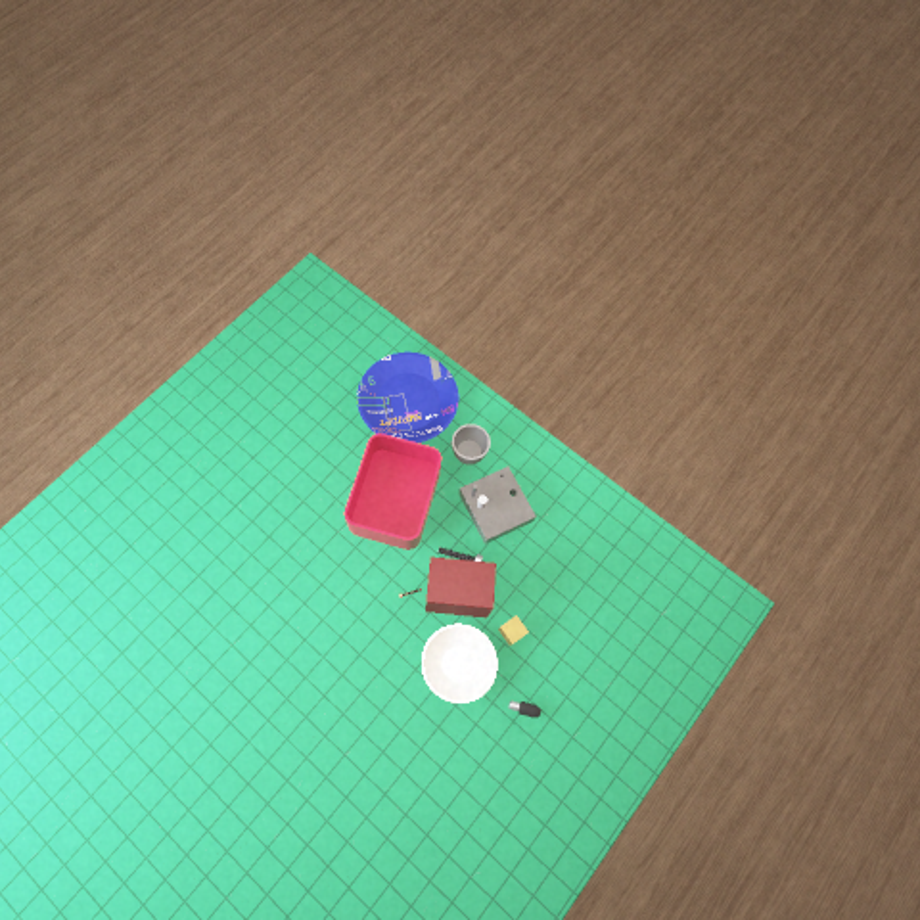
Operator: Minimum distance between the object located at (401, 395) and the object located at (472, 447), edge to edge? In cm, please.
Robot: About 2cm.
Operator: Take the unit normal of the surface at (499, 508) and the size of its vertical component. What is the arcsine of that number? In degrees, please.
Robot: About 90 degrees.
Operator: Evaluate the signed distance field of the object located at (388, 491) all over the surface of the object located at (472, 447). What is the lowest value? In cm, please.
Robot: About 2cm.
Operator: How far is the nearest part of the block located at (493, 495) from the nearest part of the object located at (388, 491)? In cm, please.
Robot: About 3cm.
